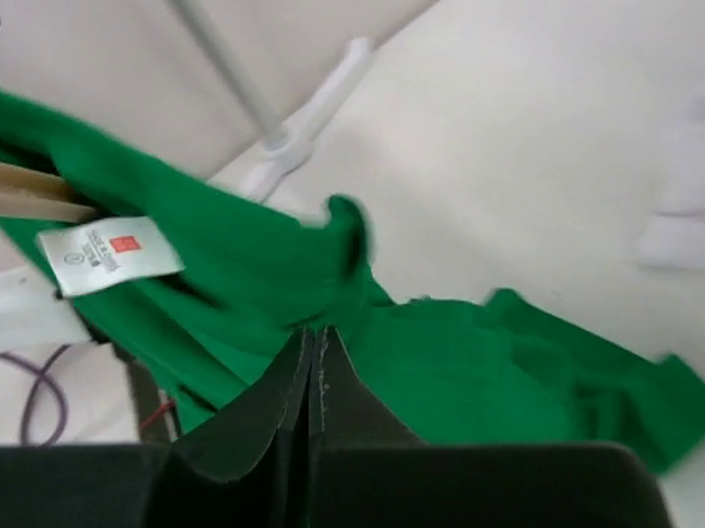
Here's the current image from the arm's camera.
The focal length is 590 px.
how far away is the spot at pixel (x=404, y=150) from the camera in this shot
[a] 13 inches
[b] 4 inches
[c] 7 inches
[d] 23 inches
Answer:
d
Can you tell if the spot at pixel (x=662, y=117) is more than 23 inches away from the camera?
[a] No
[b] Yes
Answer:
a
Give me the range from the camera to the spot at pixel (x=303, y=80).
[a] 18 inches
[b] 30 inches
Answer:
b
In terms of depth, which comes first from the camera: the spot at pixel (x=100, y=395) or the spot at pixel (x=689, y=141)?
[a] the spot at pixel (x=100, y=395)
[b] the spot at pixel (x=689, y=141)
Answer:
b
